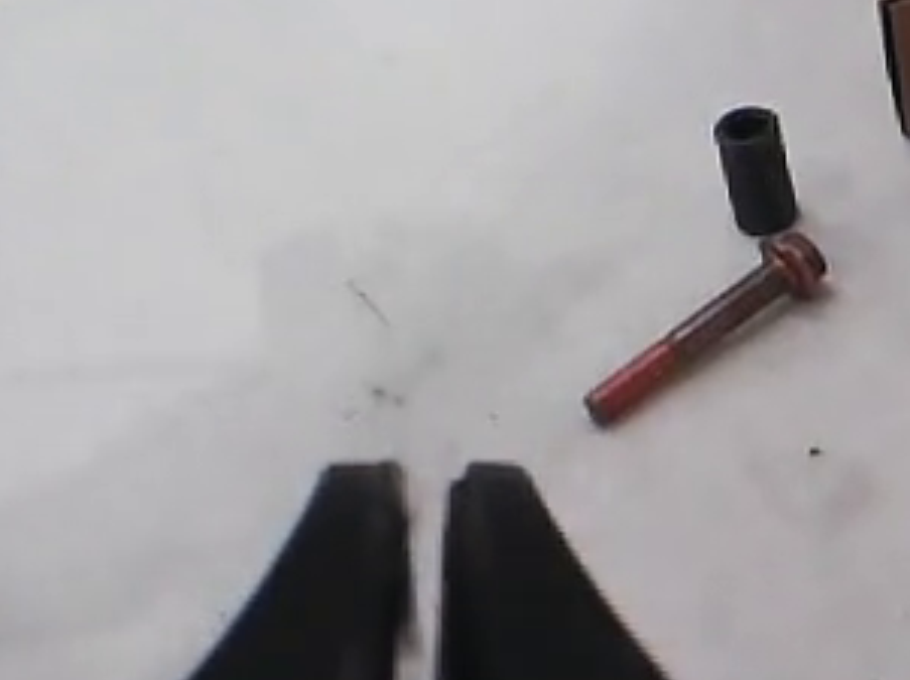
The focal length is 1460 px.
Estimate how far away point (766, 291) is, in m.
0.388
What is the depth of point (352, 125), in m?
0.521
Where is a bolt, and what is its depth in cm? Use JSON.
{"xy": [796, 264], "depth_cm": 38.7}
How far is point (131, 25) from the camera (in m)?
0.630
